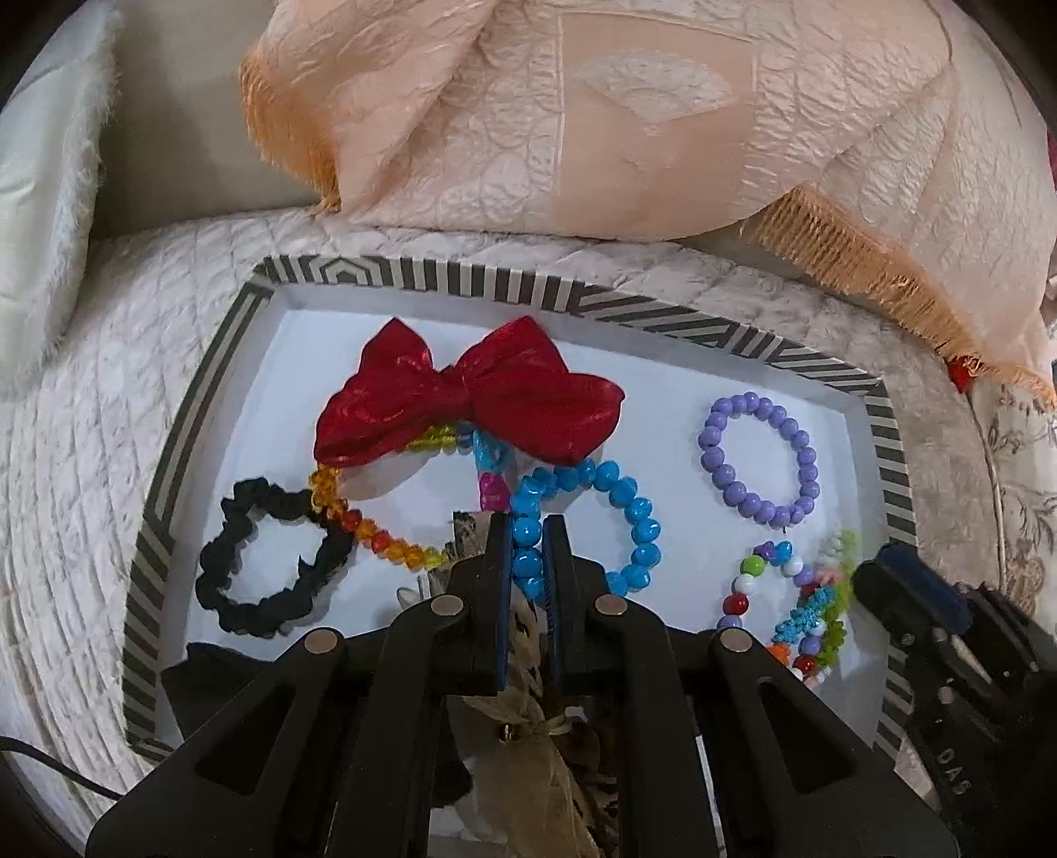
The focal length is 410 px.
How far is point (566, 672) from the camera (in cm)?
6.5
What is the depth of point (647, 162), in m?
0.170
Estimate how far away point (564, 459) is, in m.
0.125
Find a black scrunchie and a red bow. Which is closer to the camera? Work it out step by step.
Black scrunchie: at (240, 618), depth: about 11.2 cm
Red bow: at (512, 383), depth: about 14.2 cm
Depths: 11.2 < 14.2
Closer to the camera: black scrunchie
